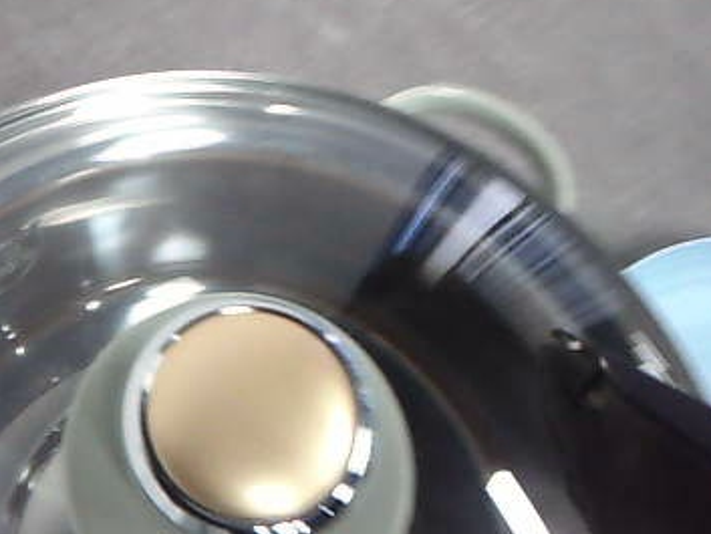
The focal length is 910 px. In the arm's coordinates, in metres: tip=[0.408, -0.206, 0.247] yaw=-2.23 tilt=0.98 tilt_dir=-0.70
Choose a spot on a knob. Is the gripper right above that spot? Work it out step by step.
Knob: pixel (252, 470)
Where the gripper would land: (225, 458)
Error right in the image: about 0.004 m
Error up in the image: about -0.002 m
Image right, in the arm's axes = (cos(yaw), sin(yaw)) = (cos(-2.23), sin(-2.23)) = (-0.612, -0.790)
Image up, in the arm's axes = (-sin(yaw), cos(yaw)) = (0.790, -0.612)
Move = error right * image right + error up * image up = 0.004 * (-0.612, -0.790) + (-0.002) * (0.790, -0.612) = (-0.004, -0.002) m
New position = tip + move = (0.408, -0.206) + (-0.004, -0.002) = (0.404, -0.208) m
Distance to move = sqrt((-0.004)^2 + (-0.002)^2) = 0.004 m
Lined up (within 0.02 m)? 0.004 < 0.02, so yes
